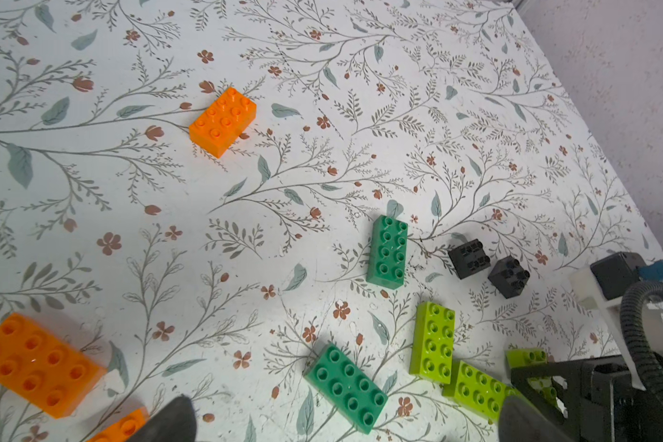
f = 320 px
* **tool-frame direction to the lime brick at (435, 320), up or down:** Down.
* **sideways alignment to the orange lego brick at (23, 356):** Left by 20.6 centimetres.
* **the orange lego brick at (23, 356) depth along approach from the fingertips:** 8.3 centimetres.
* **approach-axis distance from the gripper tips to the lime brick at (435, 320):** 17.3 centimetres.
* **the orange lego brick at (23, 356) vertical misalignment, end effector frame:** Down by 6.8 centimetres.
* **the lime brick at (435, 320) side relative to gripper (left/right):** Right.
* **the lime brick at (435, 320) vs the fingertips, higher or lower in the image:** Higher.
